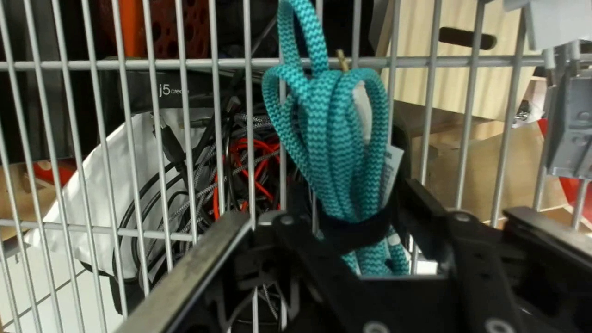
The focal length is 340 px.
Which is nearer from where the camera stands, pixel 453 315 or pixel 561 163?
pixel 453 315

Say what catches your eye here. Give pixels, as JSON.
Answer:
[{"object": "wire shelf", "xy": [102, 64]}]

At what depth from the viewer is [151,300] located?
0.288 ft

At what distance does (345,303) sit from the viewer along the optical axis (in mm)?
77

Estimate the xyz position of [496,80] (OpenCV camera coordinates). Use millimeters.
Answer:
(222, -97, 377)

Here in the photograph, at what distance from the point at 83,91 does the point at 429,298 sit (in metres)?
0.338

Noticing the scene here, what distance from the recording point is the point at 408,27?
36.0 cm

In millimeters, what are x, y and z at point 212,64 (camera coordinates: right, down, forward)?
(-51, -63, 205)

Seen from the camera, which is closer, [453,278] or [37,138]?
[453,278]

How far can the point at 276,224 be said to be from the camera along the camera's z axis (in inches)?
4.79

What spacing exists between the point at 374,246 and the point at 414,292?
0.051 m

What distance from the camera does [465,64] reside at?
0.185 metres

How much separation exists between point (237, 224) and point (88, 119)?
0.275 metres

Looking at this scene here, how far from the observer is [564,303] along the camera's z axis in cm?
11.3

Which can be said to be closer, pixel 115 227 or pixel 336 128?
pixel 336 128

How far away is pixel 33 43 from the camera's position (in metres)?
0.222

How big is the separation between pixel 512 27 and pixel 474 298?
0.373 metres

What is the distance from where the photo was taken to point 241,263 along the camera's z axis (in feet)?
0.369
